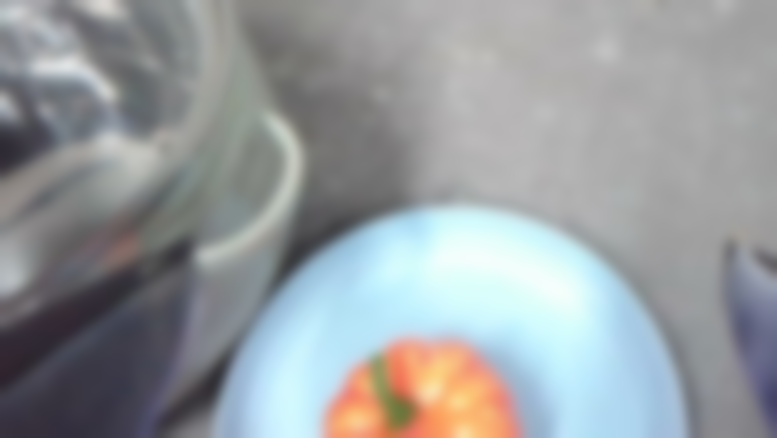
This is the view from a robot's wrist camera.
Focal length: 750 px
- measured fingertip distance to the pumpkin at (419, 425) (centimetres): 18.0
